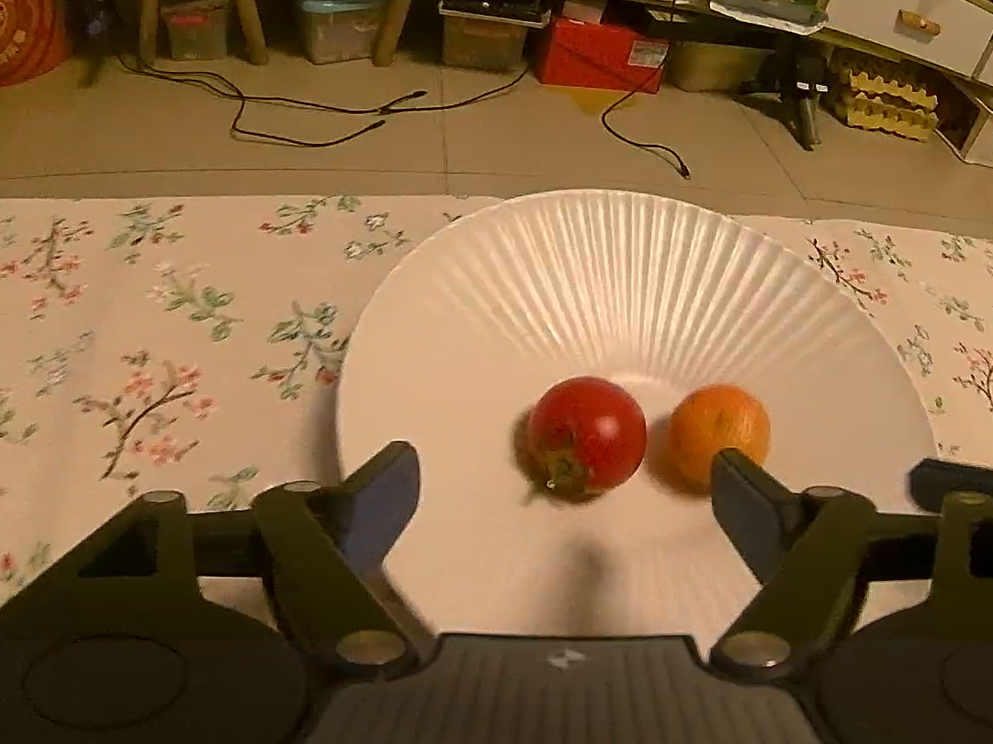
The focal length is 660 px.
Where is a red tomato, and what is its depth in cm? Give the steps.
Position in the image: (586, 429)
Edges: (534, 456), (642, 412)
Apparent size = sqrt((642 - 534)**2 + (456 - 412)**2) = 117 px
Physical size ~ 3.8 cm
Depth = focal length * physical size / apparent size = 660 * 3.8 / 117 = 21.4 cm
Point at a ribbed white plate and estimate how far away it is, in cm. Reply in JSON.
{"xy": [655, 295], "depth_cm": 27.0}
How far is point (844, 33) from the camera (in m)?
1.117
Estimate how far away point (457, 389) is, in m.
0.220
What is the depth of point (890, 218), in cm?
109.3
